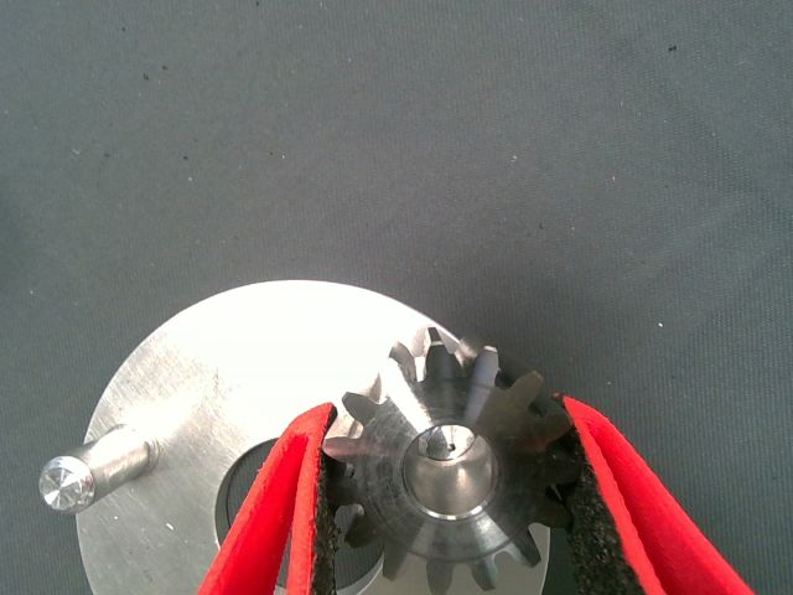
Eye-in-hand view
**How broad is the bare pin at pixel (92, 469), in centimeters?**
Approximately 1.3 cm.

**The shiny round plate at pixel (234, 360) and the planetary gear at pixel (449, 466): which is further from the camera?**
The shiny round plate.

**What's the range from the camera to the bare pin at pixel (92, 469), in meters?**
Approximately 0.113 m.

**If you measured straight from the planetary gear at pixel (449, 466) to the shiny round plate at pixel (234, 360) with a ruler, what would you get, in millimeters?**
Approximately 75 mm.

